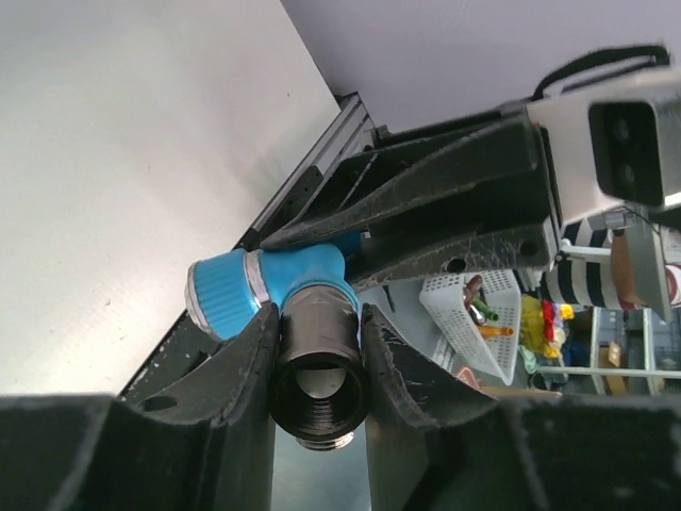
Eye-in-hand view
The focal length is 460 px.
depth reading for the spot at 477,160: 19.5 centimetres
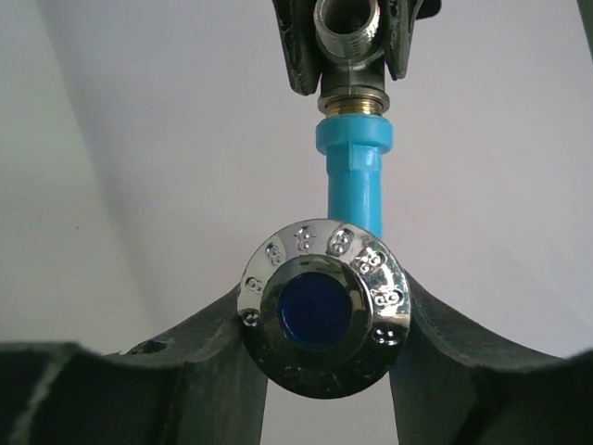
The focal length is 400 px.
depth reading for the spot at 297,247: 10.2 centimetres
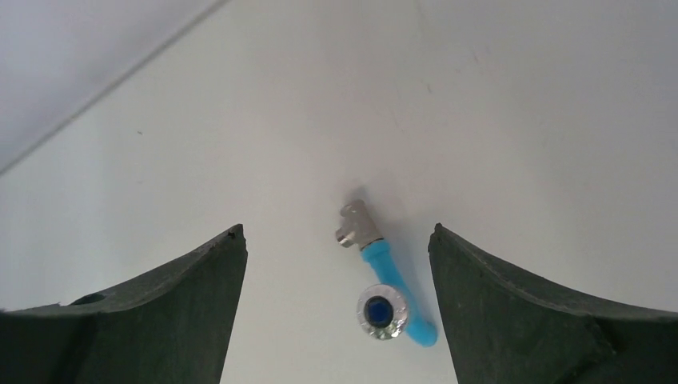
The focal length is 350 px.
depth reading for the spot at 250,190: 40.7 centimetres
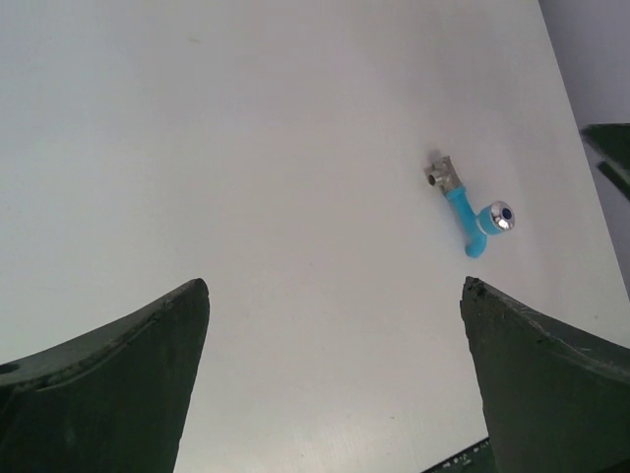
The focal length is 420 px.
depth reading for the spot at 137,159: 42.5 centimetres
